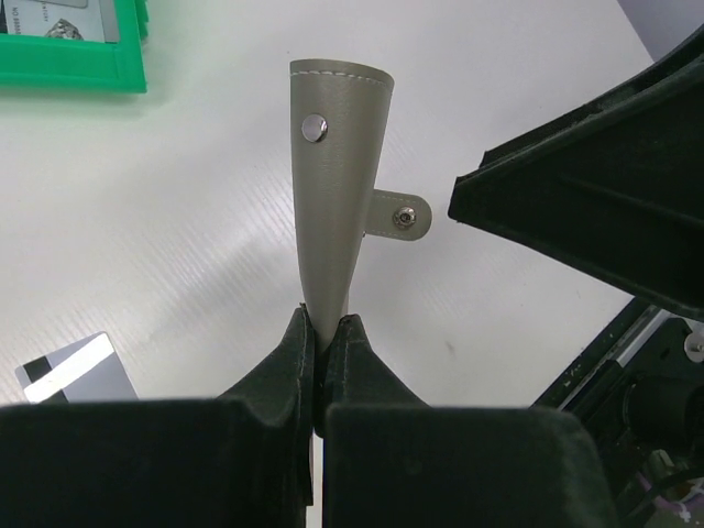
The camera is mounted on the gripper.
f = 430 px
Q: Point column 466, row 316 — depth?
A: Around 359 millimeters.
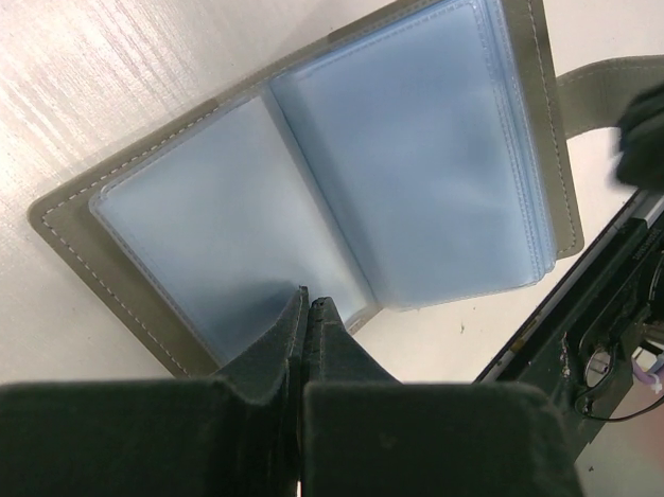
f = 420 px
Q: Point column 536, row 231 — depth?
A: Around 132 millimeters.
